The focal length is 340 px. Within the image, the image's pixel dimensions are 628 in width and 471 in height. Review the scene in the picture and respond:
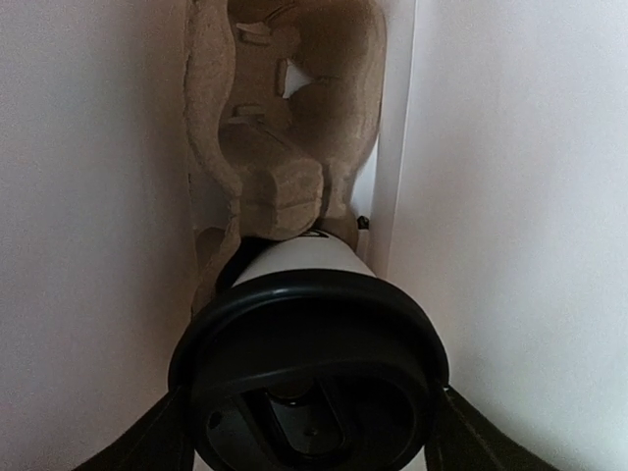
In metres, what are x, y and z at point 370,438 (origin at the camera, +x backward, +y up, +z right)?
(-0.085, -0.059, 0.019)

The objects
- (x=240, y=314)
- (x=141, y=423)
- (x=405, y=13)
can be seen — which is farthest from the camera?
(x=405, y=13)

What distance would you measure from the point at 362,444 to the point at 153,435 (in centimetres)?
5.8

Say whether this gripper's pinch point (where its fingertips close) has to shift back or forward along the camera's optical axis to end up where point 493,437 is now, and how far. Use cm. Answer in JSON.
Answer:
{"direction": "back", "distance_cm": 3.4}

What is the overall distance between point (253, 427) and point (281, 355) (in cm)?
2.5

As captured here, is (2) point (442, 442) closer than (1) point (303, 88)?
Yes

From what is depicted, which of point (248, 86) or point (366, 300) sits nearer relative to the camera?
point (366, 300)

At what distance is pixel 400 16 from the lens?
15.9 cm

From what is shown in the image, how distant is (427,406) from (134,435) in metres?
0.074

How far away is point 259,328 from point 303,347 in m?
0.014

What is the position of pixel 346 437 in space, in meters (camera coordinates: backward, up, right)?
(-0.085, -0.059, 0.012)

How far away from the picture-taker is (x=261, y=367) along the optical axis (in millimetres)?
73

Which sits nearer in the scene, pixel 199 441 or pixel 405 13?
pixel 199 441

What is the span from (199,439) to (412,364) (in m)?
0.061

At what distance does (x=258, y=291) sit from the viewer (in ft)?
0.289

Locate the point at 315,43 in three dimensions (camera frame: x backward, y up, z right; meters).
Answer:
(-0.164, 0.103, 0.005)

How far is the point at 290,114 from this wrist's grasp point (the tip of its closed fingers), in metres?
0.146

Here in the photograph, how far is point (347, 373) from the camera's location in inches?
2.89

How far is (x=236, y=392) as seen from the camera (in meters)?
0.073

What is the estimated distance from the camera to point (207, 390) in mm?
74

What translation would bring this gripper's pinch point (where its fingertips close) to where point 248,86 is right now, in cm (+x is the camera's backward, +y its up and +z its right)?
(-7.4, 13.0, -3.2)

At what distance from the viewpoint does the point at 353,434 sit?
8.5 centimetres

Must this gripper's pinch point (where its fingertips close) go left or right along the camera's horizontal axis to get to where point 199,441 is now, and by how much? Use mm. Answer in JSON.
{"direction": "left", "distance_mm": 30}

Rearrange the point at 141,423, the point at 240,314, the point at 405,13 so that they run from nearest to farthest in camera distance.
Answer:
the point at 141,423 → the point at 240,314 → the point at 405,13

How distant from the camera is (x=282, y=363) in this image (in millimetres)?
73

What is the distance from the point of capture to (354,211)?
210mm

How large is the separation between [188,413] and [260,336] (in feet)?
0.100
